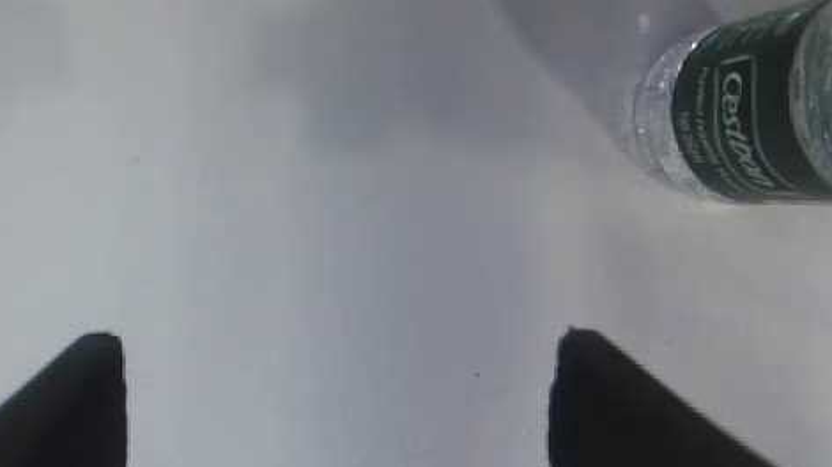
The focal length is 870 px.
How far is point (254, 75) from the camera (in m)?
0.28
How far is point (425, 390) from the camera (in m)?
0.29
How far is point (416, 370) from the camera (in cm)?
28.8
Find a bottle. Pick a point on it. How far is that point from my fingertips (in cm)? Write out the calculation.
Where the fingertips would meet: at (340, 396), depth ~ 12.0 cm
Bottle: at (767, 107), depth ~ 23.8 cm
Forward = object depth - fingertip depth = 23.8 - 12.0 = 11.8 cm
Right of the fingertips ~ 11.8 cm
Down from the fingertips ~ -4.8 cm
Total distance = sqrt(forward**2 + right**2 + down**2) = sqrt(11.8**2 + 11.8**2 + (-4.8)**2) = 17.4 cm
